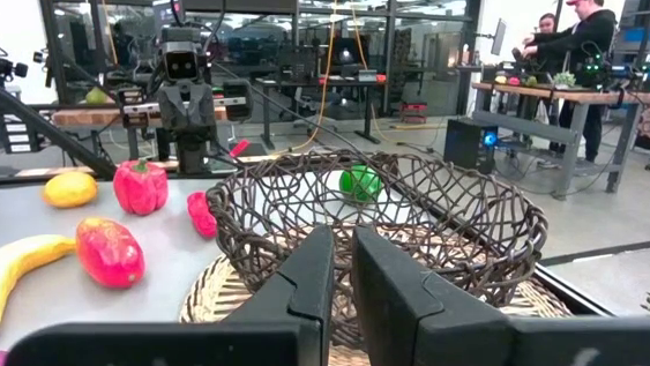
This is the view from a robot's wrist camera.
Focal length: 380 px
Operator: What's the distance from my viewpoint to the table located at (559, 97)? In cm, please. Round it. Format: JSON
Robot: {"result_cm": 285}
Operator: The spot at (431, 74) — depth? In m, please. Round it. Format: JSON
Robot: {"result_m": 5.29}
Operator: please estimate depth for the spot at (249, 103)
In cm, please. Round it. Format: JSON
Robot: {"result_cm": 57}
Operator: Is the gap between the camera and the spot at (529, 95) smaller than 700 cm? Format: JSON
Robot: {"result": true}
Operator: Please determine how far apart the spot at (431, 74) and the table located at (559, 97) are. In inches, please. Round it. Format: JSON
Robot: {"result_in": 103}
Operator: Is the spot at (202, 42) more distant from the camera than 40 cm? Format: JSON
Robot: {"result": true}
